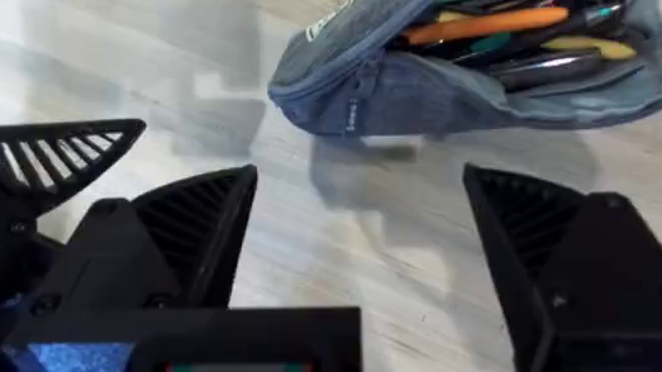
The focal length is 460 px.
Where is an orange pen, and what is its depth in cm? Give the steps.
Pixel: (520, 19)
Opposite edges: (407, 37), (569, 13)
Apparent size = √((569 − 407)² + (37 − 13)²) = 164 px
True size ≈ 8.6 cm
Depth = focal length × true size / apparent size = 460 × 8.6 / 164 = 24.1 cm
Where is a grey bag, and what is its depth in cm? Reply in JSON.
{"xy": [352, 87], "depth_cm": 25.5}
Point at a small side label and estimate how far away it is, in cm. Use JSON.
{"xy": [313, 31], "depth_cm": 28.6}
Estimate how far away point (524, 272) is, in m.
0.121
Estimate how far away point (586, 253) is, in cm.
12.0
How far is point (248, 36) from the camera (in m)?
0.337
